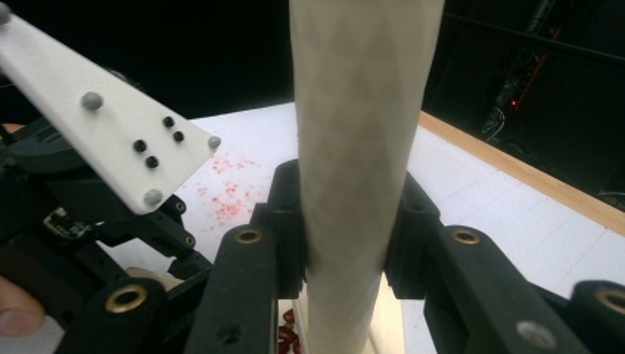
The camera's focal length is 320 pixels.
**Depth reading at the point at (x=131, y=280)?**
Maybe 6.2 cm.

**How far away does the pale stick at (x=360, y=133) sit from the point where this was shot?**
Looks like 5.7 cm.

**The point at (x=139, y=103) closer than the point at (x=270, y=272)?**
no

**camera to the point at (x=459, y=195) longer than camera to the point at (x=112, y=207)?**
yes

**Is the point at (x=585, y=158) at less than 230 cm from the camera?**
yes

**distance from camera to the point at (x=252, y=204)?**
Close to 30.0 cm.

